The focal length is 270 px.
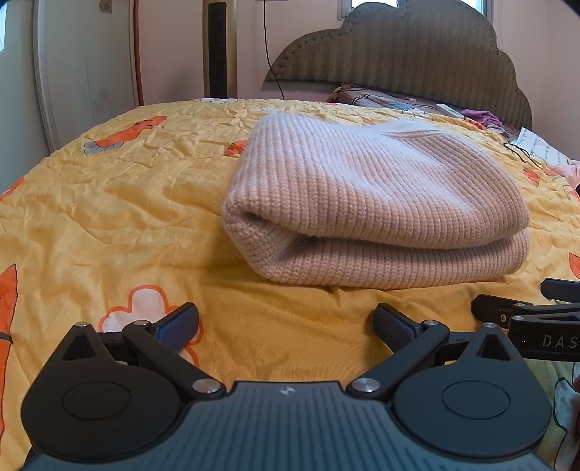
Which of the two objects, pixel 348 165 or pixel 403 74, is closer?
pixel 348 165

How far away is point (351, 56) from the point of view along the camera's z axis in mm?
1159

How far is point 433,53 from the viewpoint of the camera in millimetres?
1116

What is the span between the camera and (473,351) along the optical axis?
6.6 cm

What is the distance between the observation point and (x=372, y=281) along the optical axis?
148mm

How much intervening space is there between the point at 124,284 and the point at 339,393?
14.8cm

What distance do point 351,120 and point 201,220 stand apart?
0.412m

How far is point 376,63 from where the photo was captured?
1.182 meters

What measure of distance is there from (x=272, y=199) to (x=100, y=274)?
13.0 cm

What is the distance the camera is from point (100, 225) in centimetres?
19.4

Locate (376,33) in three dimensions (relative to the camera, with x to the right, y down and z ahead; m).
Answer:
(0.473, -1.099, 1.072)

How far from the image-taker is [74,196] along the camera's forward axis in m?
0.231

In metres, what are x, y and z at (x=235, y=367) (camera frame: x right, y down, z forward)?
(-0.025, 0.062, 0.122)

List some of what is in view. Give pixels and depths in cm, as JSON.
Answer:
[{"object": "pale pink knitted garment", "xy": [373, 203], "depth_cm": 13.0}, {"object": "yellow bedspread", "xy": [119, 203], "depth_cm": 22.1}, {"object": "tower fan", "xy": [219, 47], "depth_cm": 77.0}, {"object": "padded headboard", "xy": [398, 54], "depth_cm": 114.0}, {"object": "white door", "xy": [87, 72], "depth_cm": 69.6}]

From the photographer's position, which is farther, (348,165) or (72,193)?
(72,193)

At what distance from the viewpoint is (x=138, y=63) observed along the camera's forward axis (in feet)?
3.520

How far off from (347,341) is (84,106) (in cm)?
117.9
